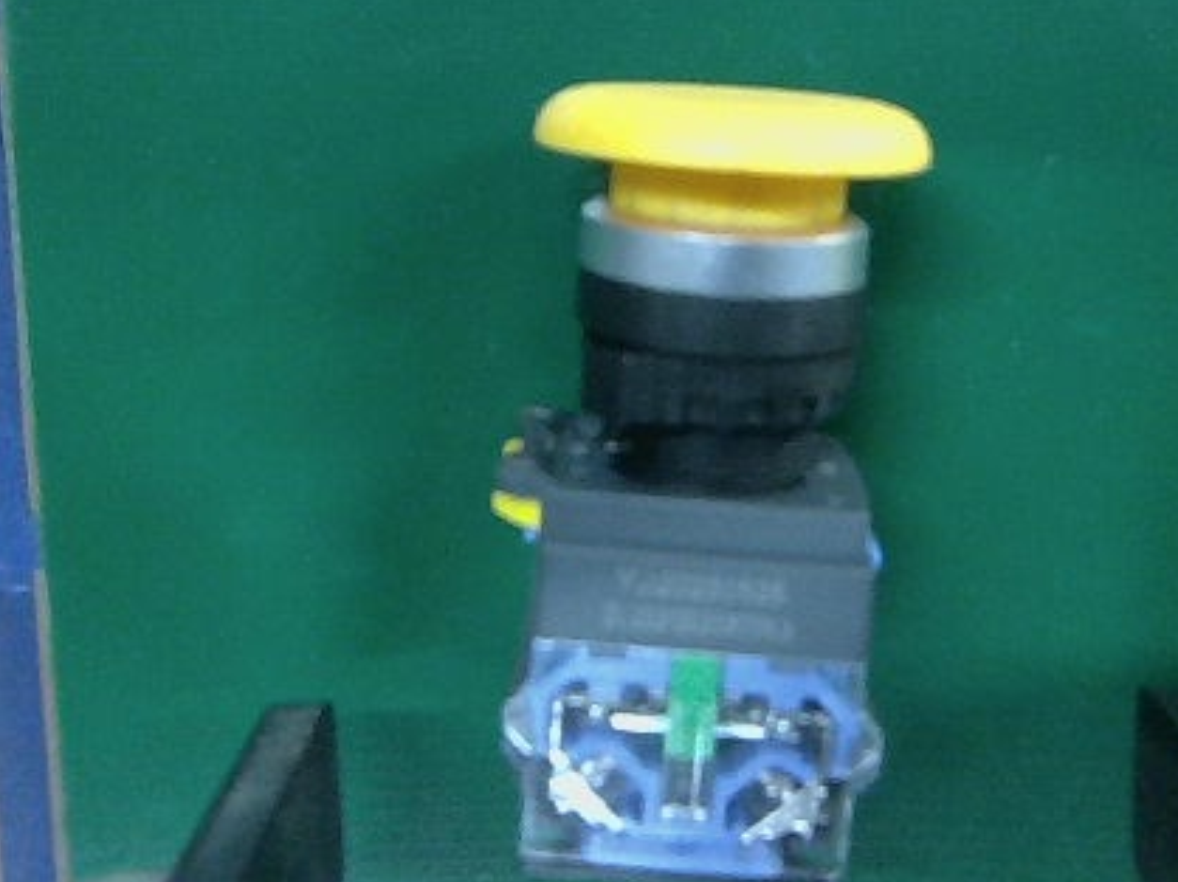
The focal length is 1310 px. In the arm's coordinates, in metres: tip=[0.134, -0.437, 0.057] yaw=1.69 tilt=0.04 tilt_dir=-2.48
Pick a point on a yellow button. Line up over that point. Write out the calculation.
Yellow button: pixel (711, 424)
Spot straight below the gripper: (727, 725)
Error right in the picture ≈ -0.003 m
Error up in the picture ≈ 0.046 m
Picture right, in the arm's axes = (cos(yaw), sin(yaw)) = (cos(1.69), sin(1.69)) = (-0.119, 0.993)
Picture up, in the arm's axes = (-sin(yaw), cos(yaw)) = (-0.993, -0.119)
Move = error right · picture right + error up · picture up = -0.003 · (-0.119, 0.993) + 0.046 · (-0.993, -0.119) = (-0.045, -0.008) m
Goal = tip + move = (0.134, -0.437) + (-0.045, -0.008) = (0.089, -0.445) m
Length of the move = √((-0.045)² + (-0.008)²) = 0.046 m
Already lined up (within 0.02 m)? 0.046 ≥ 0.02, so no
